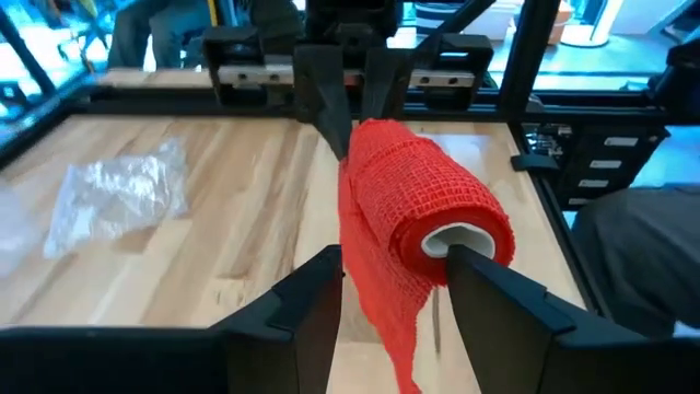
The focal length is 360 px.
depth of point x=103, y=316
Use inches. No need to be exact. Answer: 13 in or so.
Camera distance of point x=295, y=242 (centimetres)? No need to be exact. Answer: It's 39 cm away.
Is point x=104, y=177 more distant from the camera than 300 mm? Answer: Yes
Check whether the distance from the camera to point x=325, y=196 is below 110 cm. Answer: Yes
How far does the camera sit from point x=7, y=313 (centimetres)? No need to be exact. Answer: Close to 34 cm.
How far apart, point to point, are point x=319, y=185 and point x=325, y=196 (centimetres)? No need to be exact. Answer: That's roughly 2 cm.
